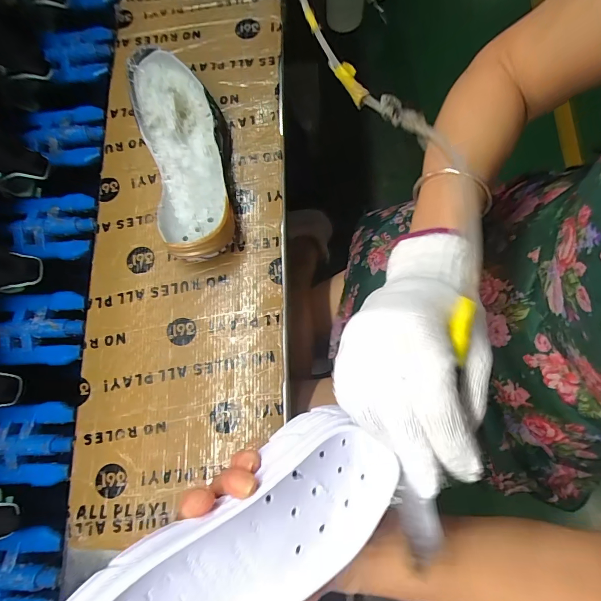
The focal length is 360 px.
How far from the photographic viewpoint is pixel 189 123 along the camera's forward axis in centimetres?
44.1

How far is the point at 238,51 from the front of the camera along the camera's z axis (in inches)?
19.50

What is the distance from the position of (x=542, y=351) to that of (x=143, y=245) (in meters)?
0.440

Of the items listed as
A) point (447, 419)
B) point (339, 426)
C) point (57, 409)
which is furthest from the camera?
point (57, 409)

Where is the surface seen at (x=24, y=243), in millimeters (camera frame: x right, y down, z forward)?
(-372, -77, 490)

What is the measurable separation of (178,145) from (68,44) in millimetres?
325

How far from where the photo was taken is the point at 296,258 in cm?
69.2

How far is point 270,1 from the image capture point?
50.9 cm

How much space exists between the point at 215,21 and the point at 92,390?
20.25 inches

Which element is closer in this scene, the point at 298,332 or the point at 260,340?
the point at 260,340

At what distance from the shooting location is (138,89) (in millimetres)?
435

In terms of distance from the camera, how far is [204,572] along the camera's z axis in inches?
8.17

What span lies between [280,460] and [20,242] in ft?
1.600

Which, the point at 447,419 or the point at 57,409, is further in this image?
the point at 57,409

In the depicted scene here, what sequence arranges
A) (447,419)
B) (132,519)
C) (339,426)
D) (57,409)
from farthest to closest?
(57,409) > (132,519) > (339,426) > (447,419)

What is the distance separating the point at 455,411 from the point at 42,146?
2.051 ft

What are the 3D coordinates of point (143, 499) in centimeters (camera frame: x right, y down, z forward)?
(-16.3, 20.7, 37.8)

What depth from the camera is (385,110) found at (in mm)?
352

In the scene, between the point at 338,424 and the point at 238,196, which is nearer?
the point at 338,424

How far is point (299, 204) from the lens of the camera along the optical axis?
47.08 inches

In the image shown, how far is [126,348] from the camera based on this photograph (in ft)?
1.353

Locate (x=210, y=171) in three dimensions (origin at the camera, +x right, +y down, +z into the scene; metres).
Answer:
(-0.107, -0.153, 0.431)

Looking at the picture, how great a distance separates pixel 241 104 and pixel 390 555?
20.09 inches
